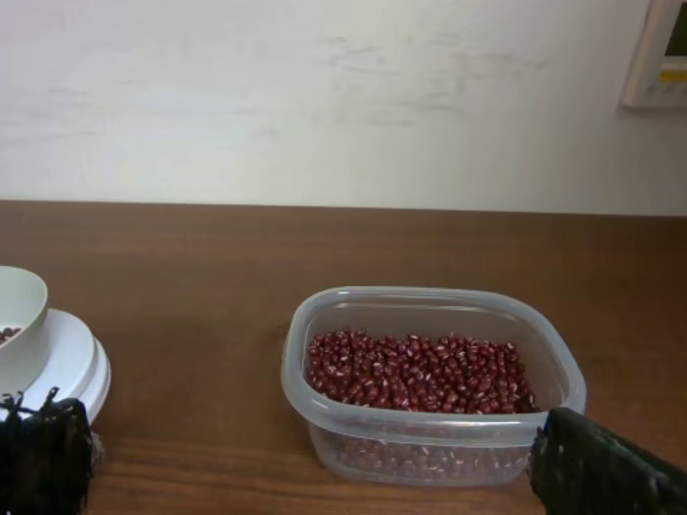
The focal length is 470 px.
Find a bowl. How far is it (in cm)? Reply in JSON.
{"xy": [404, 448], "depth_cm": 23.7}
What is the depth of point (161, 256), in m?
0.505
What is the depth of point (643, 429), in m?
0.305
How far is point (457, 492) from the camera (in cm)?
26.5
